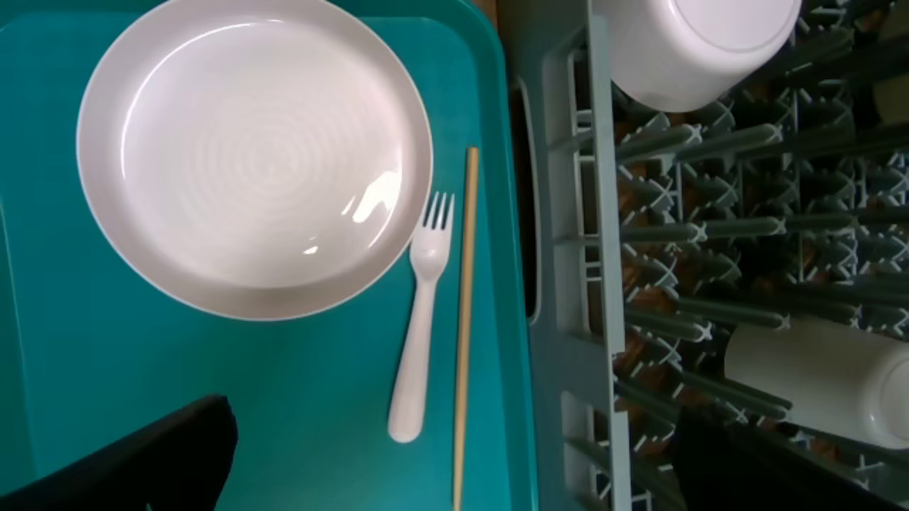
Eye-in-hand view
For someone behind the camera facing the same way, is the teal tray at (x=111, y=354) on their left-hand side?
[A] no
[B] yes
=> B
Sliding the camera sideways to get the pale plate at (x=253, y=141) out of the shot quickest, which way should it move, left or right?
[A] right
[B] left
=> A
One statement says the pale plate at (x=253, y=141) is right of the image centre; another says it is left. Which should be rejected, the first or the second?
[A] the first
[B] the second
=> A
